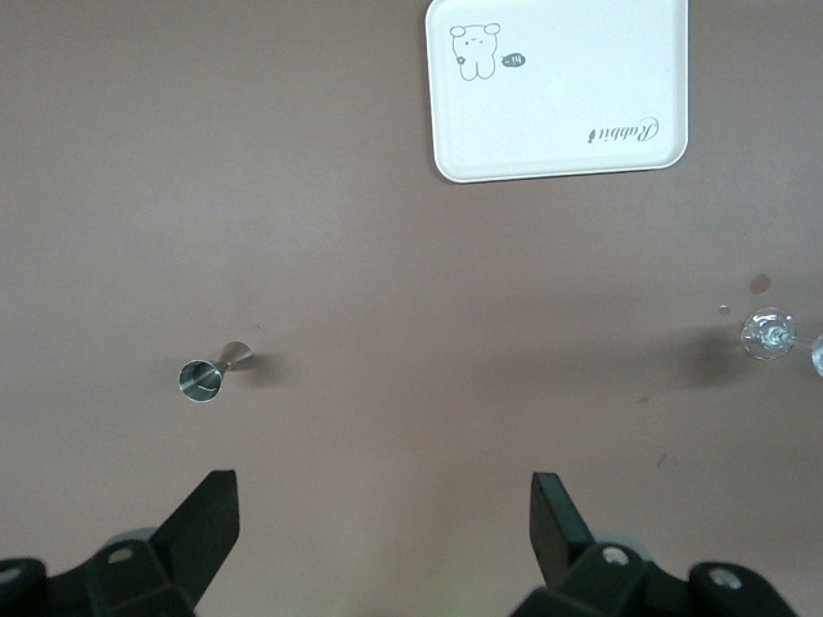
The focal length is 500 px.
By how much should the gripper move forward to bring its tips level with the jigger seen at 201,375 in centimeters?
About 38.3 centimetres.
Where does the jigger seen at 201,375 sit, left or right, with respect to the gripper?
Left.
